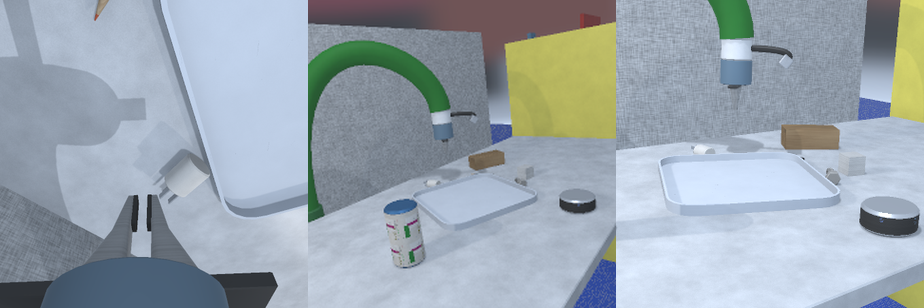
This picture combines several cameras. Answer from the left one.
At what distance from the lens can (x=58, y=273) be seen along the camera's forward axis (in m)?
0.42

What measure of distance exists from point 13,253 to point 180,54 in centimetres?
40.8

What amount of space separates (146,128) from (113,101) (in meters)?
0.04

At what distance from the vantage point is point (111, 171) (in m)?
0.25

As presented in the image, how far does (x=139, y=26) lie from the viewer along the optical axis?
0.18 metres

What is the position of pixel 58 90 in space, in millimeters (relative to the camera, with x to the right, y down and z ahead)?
(-80, -53, 202)

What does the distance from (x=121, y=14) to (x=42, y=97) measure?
3.71 inches

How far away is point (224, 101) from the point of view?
0.21 meters

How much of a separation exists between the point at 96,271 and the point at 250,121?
0.649ft

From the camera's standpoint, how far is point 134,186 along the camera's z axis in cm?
26.6

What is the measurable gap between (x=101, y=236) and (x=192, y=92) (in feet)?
0.76

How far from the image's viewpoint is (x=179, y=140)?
233 millimetres

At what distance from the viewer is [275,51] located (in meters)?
0.18

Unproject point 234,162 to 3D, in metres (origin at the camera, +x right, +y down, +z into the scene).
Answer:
(0.086, 0.010, 0.247)

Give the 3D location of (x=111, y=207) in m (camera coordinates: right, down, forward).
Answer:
(-0.052, 0.066, 0.285)

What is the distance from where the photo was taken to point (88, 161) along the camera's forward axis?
24.4 centimetres

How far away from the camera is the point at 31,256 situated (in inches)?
16.01

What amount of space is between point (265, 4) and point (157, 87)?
0.10 meters
